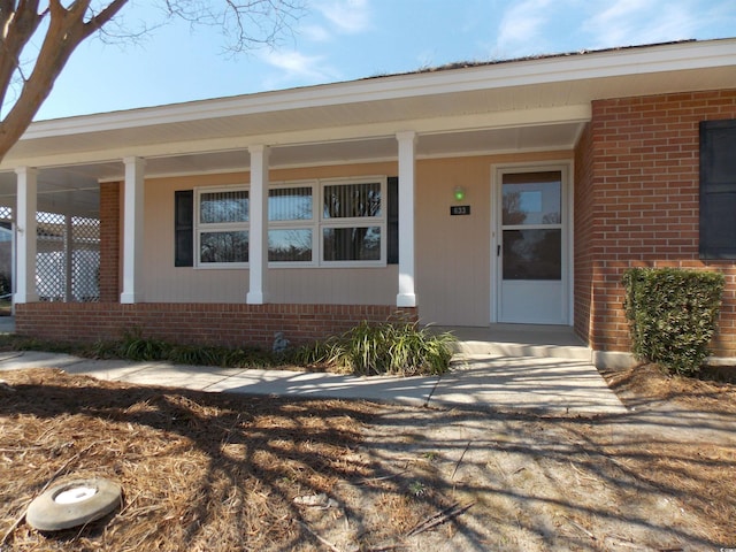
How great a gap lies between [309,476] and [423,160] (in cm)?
544

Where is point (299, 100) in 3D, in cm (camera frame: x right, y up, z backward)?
(-78, 200, -534)

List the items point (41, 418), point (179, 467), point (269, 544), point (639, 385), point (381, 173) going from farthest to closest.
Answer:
point (381, 173) > point (639, 385) > point (41, 418) > point (179, 467) > point (269, 544)

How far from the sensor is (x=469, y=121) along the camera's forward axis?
18.2ft

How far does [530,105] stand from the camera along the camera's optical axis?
523 cm

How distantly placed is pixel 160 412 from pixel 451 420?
2157 mm

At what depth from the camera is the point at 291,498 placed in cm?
243

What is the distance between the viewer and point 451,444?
9.82 ft

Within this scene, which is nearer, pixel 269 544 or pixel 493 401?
pixel 269 544

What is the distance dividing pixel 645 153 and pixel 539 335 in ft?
8.21

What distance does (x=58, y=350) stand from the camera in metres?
6.23

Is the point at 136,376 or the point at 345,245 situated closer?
the point at 136,376

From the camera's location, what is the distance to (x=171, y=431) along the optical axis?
3.17m

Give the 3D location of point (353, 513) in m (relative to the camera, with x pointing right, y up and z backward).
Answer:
(-0.07, -1.18, -2.32)

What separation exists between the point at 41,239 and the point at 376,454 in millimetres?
14261

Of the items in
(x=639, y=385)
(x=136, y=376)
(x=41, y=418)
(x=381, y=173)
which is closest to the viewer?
(x=41, y=418)

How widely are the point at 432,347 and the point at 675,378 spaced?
2.18 meters

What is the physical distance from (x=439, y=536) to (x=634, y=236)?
395 centimetres

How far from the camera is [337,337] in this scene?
558 cm

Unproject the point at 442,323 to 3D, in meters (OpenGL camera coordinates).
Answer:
(1.11, -0.72, -7.03)

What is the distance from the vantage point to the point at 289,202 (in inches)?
305

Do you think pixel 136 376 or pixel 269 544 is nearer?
pixel 269 544

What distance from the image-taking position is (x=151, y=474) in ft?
8.57
